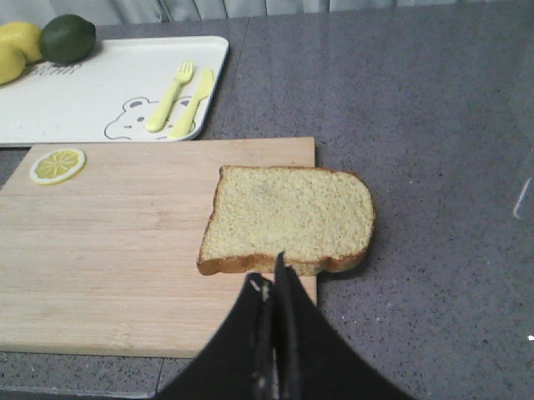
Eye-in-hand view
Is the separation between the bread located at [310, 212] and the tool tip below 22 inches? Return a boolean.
True
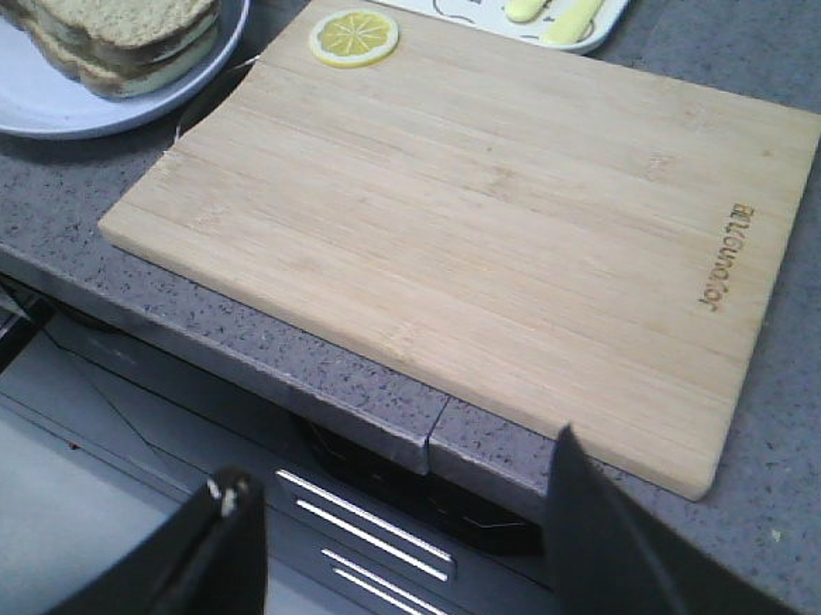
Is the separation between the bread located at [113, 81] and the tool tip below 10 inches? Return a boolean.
False
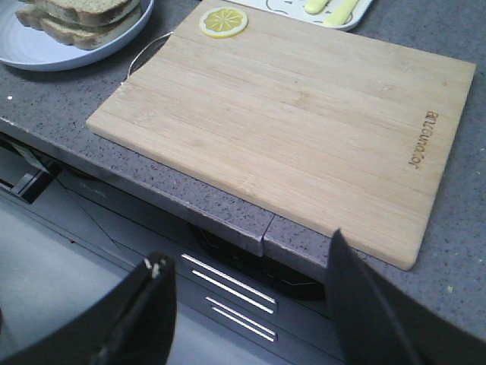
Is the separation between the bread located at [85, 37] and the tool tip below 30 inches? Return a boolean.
True
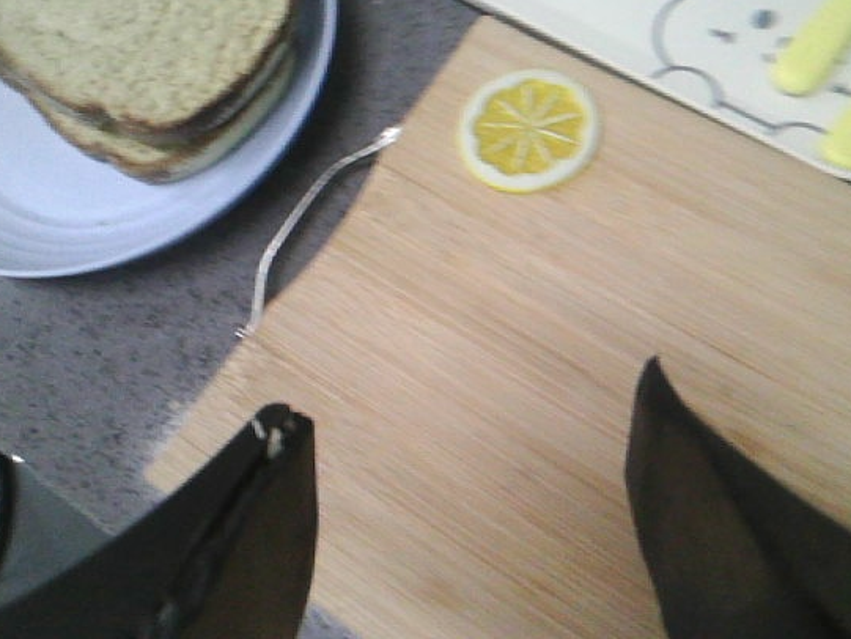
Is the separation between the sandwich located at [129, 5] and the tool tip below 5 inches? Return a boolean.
False
